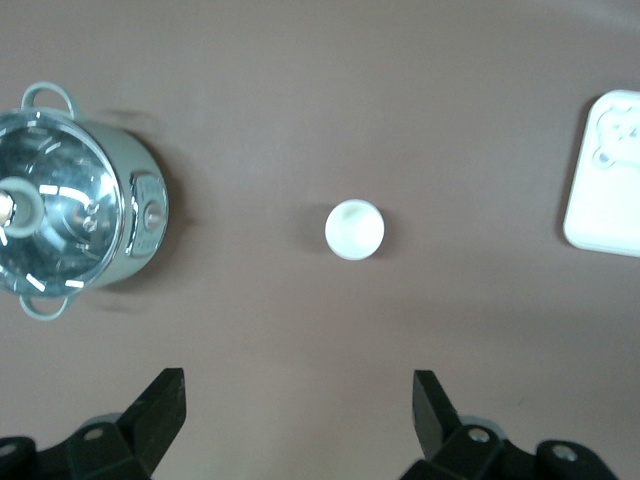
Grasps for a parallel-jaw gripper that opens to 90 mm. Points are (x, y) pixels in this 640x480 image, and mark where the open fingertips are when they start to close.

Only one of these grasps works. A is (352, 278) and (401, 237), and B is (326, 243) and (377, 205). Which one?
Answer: B

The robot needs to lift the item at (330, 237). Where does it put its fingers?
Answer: [[322, 227], [386, 228]]

